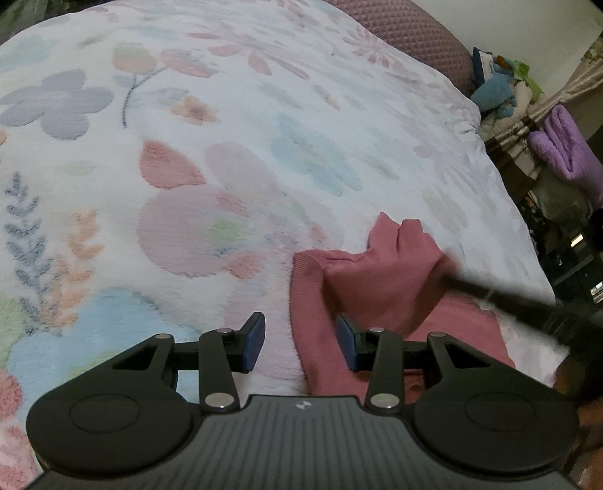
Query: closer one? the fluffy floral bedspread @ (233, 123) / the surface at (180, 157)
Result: The surface at (180, 157).
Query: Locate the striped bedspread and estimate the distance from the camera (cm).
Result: Not in view.
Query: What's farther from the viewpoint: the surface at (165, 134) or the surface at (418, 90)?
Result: The surface at (418, 90).
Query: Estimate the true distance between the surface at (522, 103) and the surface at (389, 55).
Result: 103.9 centimeters.
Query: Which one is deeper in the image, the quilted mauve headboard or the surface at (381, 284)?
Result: The quilted mauve headboard.
